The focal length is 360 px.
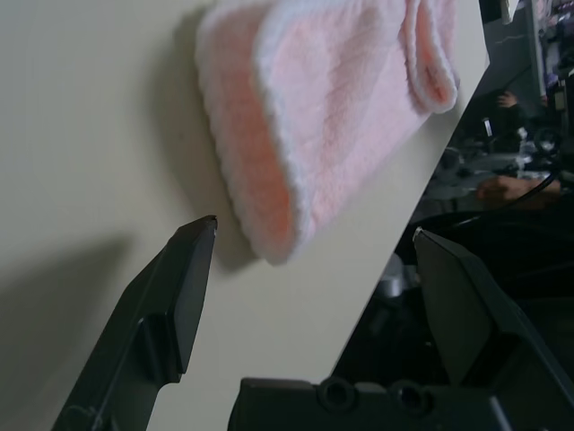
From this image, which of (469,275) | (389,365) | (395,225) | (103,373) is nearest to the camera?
(103,373)

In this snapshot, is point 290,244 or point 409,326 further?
point 409,326

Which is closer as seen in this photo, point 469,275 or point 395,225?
point 469,275

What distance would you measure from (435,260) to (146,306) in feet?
0.276

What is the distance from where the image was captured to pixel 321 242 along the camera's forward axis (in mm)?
223

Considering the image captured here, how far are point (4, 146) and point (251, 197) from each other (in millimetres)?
91

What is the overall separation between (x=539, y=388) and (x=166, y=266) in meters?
0.085

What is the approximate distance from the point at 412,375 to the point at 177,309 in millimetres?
424

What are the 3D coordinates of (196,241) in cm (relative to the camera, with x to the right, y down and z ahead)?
(-2.5, 0.6, 9.7)

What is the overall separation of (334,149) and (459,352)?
14.2 centimetres

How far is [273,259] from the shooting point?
0.175 meters

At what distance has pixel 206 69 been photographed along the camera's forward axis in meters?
0.150

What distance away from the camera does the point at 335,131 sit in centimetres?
21.0

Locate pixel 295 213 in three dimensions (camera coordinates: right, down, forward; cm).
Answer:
(0.4, -0.2, 16.3)

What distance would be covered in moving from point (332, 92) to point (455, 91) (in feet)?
0.511

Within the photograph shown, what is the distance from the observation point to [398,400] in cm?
6.2

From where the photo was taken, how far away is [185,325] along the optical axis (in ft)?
0.276

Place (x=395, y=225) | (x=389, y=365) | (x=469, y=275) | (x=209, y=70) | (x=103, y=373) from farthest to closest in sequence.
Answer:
(x=389, y=365)
(x=395, y=225)
(x=209, y=70)
(x=469, y=275)
(x=103, y=373)

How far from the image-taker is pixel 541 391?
0.071 metres

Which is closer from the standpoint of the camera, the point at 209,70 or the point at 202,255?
the point at 202,255

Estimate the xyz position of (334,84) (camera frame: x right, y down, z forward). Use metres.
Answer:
(0.029, -0.080, 0.211)

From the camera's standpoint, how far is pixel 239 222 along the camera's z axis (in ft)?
0.578

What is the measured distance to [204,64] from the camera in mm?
150
